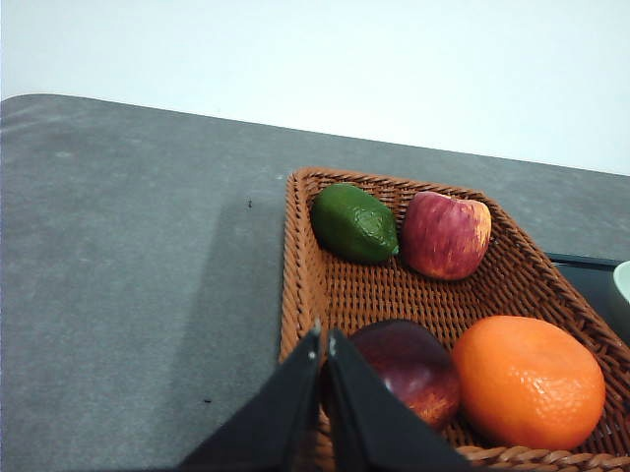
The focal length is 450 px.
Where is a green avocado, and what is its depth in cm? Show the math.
Pixel: (354, 223)
Endpoints: (313, 201), (397, 251)
Size in pixels = sqrt((397 - 313)^2 + (251 - 201)^2) = 98 px
Physical size ≈ 8.3 cm
Depth = focal length * physical size / size in pixels = 450 * 8.3 / 98 = 38.1 cm
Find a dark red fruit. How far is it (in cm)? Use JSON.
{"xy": [409, 366], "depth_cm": 20.8}
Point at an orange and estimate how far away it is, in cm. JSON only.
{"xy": [528, 383], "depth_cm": 21.5}
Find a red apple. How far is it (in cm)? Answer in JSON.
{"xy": [445, 234], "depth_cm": 34.3}
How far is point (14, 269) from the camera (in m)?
0.32
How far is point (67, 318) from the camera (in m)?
0.29
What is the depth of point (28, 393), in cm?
23.7
